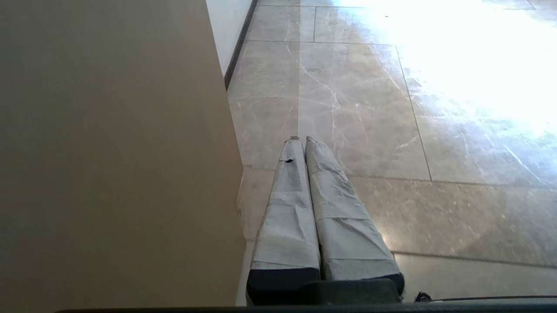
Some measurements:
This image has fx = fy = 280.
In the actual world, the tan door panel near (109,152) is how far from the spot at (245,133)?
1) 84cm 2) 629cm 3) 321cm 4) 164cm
1
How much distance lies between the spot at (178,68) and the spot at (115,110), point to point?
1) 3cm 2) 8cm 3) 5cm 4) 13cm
4
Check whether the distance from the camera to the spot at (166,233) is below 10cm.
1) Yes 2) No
2
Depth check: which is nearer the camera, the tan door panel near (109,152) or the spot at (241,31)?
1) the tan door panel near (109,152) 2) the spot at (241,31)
1
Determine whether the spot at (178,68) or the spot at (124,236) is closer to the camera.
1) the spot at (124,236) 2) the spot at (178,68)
1
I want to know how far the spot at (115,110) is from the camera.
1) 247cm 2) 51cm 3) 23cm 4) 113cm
3
